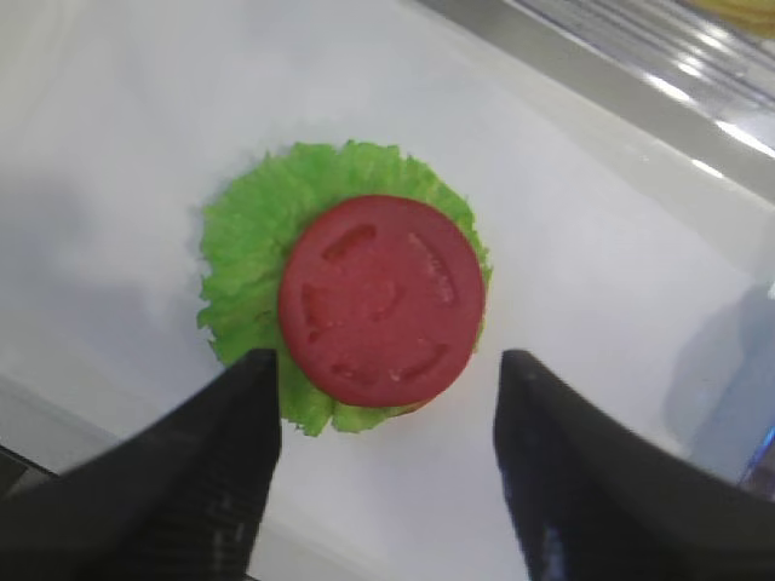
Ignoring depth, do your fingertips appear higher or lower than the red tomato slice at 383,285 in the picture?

lower

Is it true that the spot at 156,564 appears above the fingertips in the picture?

no

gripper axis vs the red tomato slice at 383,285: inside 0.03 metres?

yes

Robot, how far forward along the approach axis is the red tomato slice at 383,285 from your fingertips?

0.102 metres

